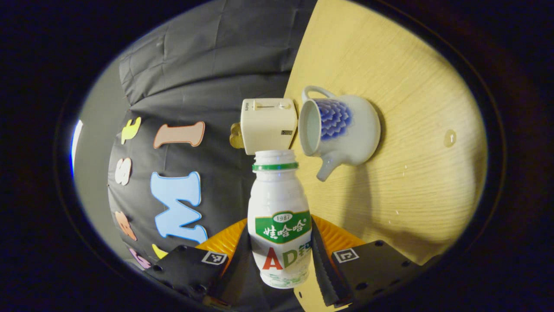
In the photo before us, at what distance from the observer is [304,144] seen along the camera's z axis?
0.450 ft

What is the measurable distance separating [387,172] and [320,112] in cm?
8.2

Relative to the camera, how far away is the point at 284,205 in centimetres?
9.8

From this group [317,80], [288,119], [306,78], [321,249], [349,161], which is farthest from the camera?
[288,119]

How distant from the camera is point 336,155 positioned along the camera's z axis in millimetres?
101

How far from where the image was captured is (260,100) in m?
0.352

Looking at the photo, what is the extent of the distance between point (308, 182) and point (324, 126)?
9.33 inches

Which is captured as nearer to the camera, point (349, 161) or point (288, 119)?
point (349, 161)

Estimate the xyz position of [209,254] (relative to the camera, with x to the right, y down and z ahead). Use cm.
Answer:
(-4.5, 7.2, 6.2)

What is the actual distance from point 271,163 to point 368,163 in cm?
9.7

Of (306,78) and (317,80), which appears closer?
(317,80)

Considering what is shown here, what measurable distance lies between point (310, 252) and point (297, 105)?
366mm

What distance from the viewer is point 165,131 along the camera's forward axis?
54.3 centimetres

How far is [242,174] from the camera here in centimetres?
53.3

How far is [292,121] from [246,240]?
12.58 inches

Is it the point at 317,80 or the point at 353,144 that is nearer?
the point at 353,144

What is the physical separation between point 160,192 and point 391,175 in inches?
29.18

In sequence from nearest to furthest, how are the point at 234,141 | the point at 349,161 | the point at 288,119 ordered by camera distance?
the point at 349,161 → the point at 288,119 → the point at 234,141

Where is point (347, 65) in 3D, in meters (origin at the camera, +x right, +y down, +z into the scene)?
(0.084, -0.127, 0.113)

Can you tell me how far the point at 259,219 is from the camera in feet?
0.321

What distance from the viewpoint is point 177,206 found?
443mm

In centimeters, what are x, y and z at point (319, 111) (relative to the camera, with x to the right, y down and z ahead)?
(3.0, -3.8, 8.9)

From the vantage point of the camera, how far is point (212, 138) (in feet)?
1.850
